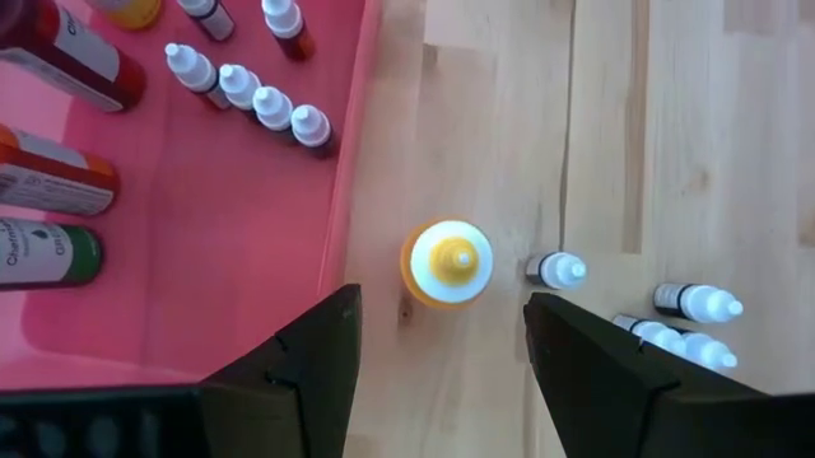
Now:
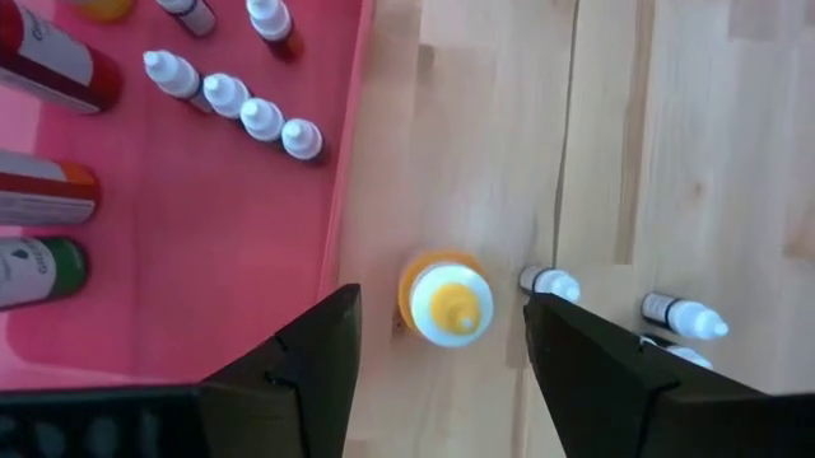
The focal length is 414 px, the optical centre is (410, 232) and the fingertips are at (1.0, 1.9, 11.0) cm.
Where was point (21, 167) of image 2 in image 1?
[47, 150]
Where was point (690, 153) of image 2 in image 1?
[694, 144]
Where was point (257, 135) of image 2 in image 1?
[269, 122]
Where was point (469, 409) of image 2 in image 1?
[477, 404]
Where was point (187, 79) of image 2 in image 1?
[205, 72]
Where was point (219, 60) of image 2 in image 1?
[235, 58]
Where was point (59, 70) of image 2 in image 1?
[88, 65]
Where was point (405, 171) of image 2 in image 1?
[410, 161]
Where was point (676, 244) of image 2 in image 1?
[686, 233]
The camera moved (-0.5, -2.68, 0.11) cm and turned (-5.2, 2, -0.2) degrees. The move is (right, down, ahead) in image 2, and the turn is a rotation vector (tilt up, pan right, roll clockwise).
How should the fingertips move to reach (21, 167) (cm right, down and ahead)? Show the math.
In image 1: (47, 150)
Lens distortion: small
With the camera's turn undone = (47, 150) rotated by (5.2, -2, 0.2) degrees = (12, 105)
Disparity in y = 105 - 167 = -62 px
Pixels from centre = 105 - 232 = -127 px
Depth = (focal length × move down - pixels from centre × move ahead) / disparity = (414 × (-2.68) - (-127) × 0.11) / (-62) = (-1109.52 - (-13.97)) / (-62) = -1095.55 / (-62) = 17.7 cm
Right of the camera ≈ -16.9 cm
Down from the camera ≈ -2.8 cm
Offset = (right, down, depth) - fingertips = (-16.9, -2.8, 17.7) - (1.0, 1.9, 11.0) = (-17.9, -4.7, 6.7) cm
Between the fingers? no
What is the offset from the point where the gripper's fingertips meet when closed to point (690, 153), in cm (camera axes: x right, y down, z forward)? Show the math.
In image 1: (694, 144)
Lens distortion: small
With the camera's turn undone = (694, 144) rotated by (5.2, -2, 0.2) degrees = (680, 107)
Disparity in y = 107 - 153 = -46 px
Pixels from centre = 107 - 232 = -125 px
Depth = (focal length × move down - pixels from centre × move ahead) / disparity = (414 × (-2.68) - (-125) × 0.11) / (-46) = (-1109.52 - (-13.75)) / (-46) = -1095.77 / (-46) = 23.8 cm
Right of the camera ≈ 16.3 cm
Down from the camera ≈ -4.7 cm
Offset = (right, down, depth) - fingertips = (16.3, -4.7, 23.8) - (1.0, 1.9, 11.0) = (15.3, -6.6, 12.8) cm
Between the fingers? no
